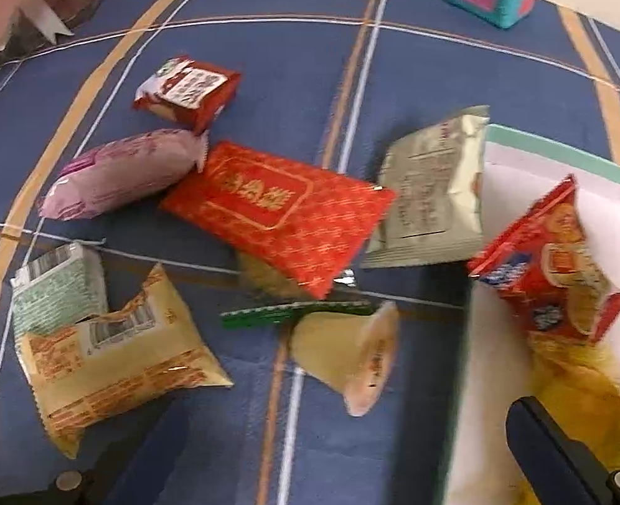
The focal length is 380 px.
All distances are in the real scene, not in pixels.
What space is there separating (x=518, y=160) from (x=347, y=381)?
165 millimetres

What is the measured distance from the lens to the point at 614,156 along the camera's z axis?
0.212m

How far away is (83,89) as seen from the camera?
28.5cm

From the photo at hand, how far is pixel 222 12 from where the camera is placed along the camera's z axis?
12.12 inches

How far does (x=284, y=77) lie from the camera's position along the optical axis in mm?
254

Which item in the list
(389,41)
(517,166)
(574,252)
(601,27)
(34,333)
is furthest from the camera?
(601,27)

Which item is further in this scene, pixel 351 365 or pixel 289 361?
pixel 289 361

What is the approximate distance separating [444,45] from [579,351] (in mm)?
250

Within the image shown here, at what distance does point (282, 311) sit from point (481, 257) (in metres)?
0.092

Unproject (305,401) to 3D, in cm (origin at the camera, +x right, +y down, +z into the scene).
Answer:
(-0.3, 6.9, 16.8)

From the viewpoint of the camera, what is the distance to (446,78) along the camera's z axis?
9.66 inches

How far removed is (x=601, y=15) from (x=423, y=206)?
1.393ft

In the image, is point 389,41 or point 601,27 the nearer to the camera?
point 389,41

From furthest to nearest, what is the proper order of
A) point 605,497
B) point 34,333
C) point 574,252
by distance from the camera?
1. point 34,333
2. point 574,252
3. point 605,497

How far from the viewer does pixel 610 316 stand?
0.500 ft

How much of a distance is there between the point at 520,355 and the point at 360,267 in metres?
0.093

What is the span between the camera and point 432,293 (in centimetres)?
18.4

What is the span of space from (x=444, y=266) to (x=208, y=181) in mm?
132

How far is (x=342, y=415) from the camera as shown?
6.45 inches

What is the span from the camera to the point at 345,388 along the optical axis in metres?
0.141

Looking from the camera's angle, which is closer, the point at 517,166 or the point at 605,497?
the point at 605,497

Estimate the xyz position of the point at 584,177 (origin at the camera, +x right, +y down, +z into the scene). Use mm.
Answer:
(169, -52, 192)

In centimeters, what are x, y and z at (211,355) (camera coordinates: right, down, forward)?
(-4.7, 4.7, 17.0)
